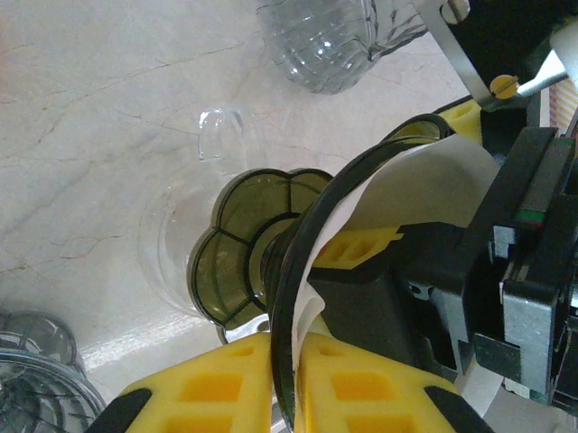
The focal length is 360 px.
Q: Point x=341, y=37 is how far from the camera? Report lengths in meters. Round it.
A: Roughly 0.22 meters from the viewpoint.
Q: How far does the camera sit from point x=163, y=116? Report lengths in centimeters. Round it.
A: Point x=163, y=116 sits about 23 centimeters away.
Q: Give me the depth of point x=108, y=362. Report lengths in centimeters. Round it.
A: 22 centimeters from the camera.
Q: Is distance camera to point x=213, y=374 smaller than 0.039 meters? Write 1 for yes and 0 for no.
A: 0
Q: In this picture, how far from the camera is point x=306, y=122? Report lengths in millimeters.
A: Looks like 291 millimeters.
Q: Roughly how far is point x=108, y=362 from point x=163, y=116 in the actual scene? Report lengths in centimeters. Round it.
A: Straight line: 16 centimeters.
